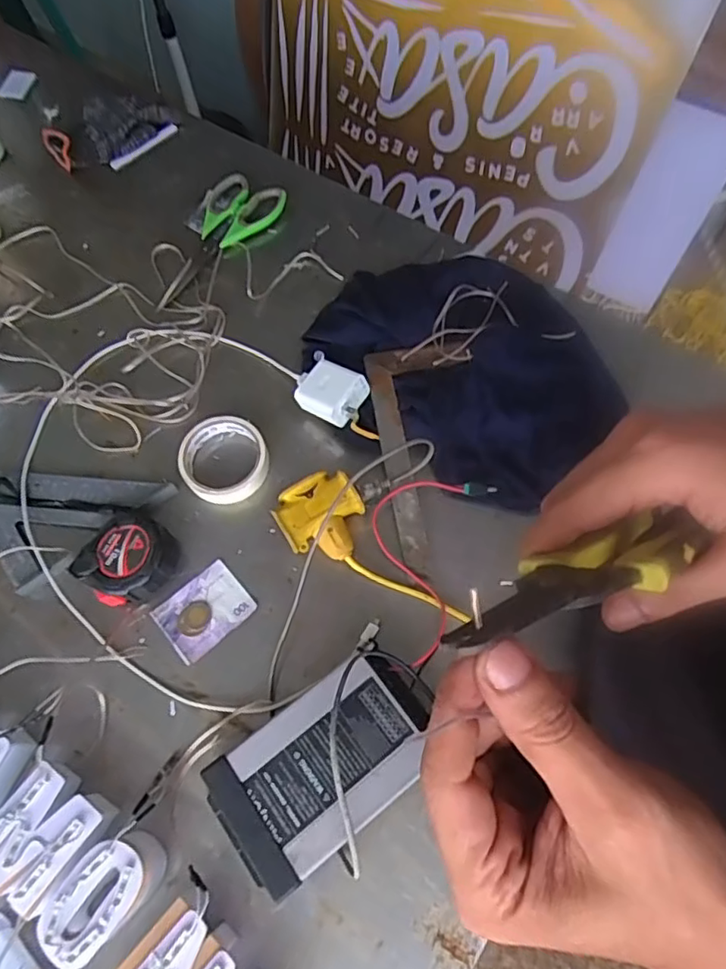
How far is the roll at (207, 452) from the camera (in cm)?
61.7
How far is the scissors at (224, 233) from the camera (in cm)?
74.6
